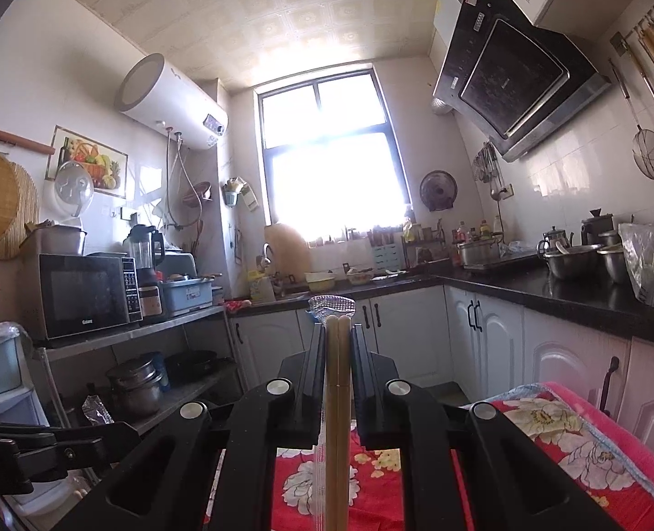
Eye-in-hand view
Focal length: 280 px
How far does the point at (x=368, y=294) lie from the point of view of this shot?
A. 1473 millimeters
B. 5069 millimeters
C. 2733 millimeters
A.
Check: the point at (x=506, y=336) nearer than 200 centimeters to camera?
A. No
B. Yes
B.
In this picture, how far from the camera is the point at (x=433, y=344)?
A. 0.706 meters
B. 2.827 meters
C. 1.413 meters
C.
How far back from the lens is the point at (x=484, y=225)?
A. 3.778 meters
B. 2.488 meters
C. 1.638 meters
C.
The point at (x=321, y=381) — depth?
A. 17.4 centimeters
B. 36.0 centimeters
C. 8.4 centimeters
C.
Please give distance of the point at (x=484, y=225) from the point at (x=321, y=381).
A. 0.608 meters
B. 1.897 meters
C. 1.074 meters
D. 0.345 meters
B.
